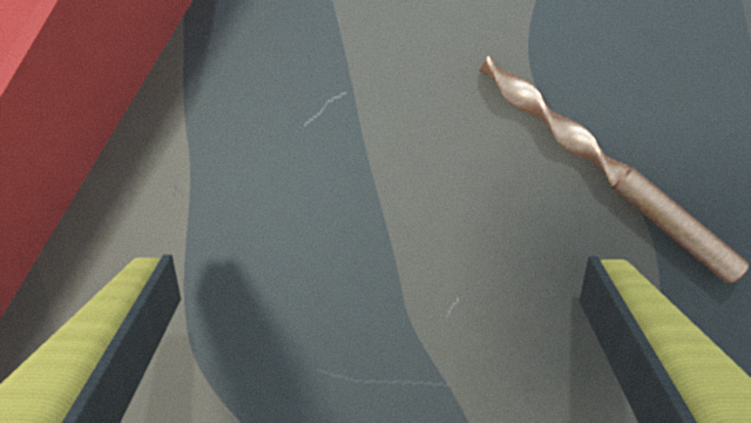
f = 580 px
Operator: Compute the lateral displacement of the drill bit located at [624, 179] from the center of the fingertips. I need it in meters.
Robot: It comes to 0.040 meters right.
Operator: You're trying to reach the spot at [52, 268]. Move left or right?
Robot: Looks like left.
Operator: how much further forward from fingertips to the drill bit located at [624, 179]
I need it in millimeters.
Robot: Around 8 millimeters forward.
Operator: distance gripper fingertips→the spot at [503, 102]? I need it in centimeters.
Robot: It's 3.7 centimeters.
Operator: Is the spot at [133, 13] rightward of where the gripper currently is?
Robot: No
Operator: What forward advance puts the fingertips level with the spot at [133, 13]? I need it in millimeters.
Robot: About 22 millimeters along the axis.
